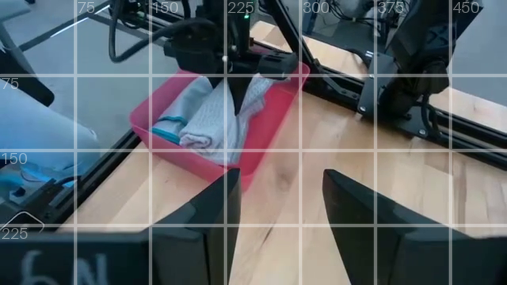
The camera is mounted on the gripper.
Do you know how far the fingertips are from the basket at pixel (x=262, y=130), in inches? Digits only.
12.6

